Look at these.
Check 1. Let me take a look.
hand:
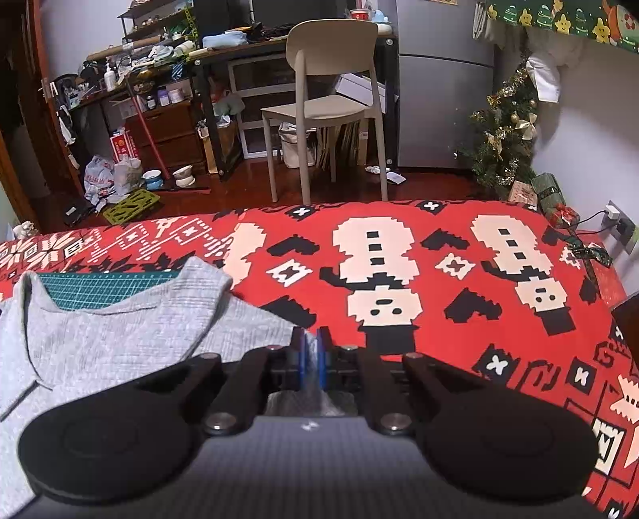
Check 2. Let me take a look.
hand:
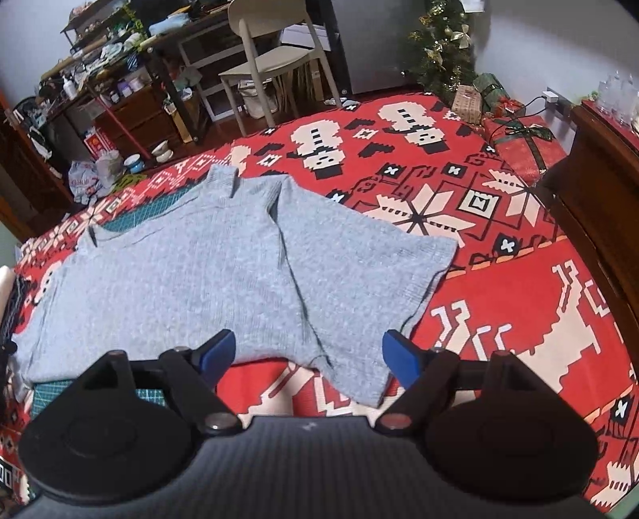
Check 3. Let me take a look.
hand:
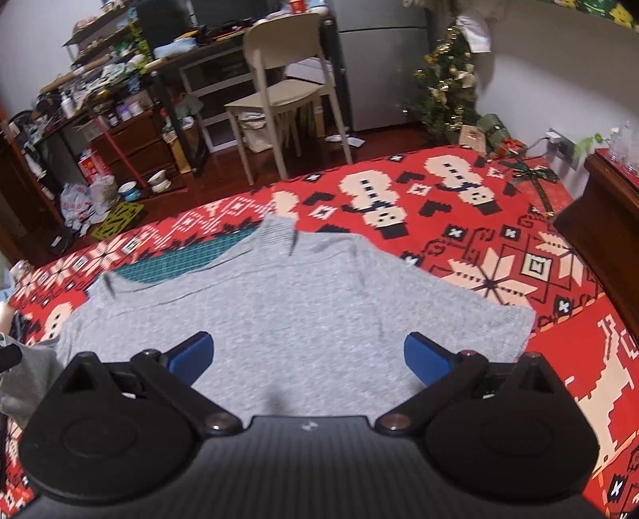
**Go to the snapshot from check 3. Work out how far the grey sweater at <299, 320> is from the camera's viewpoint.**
Approximately 0.248 m.

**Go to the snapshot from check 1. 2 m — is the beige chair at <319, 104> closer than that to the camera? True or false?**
True.

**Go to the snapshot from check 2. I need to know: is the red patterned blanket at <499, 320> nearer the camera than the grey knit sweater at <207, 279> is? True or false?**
True.

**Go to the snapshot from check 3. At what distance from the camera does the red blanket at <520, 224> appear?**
Approximately 0.284 m.

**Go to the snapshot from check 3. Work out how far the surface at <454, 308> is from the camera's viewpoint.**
Approximately 0.231 m.

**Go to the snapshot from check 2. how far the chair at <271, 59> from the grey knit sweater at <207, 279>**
Approximately 1.137 m.

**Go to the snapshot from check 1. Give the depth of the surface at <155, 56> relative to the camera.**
Approximately 1.230 m.

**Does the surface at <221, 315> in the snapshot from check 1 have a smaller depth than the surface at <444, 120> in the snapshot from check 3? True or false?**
True.

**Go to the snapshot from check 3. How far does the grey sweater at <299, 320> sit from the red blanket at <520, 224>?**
Approximately 0.267 m.

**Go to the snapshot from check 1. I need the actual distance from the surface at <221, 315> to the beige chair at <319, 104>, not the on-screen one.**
Approximately 1.073 m.

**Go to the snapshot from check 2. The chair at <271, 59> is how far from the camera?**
Approximately 1.013 m.

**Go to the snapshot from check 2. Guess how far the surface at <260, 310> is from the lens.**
Approximately 0.221 m.

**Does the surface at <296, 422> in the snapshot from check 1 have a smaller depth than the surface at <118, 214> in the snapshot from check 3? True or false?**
True.

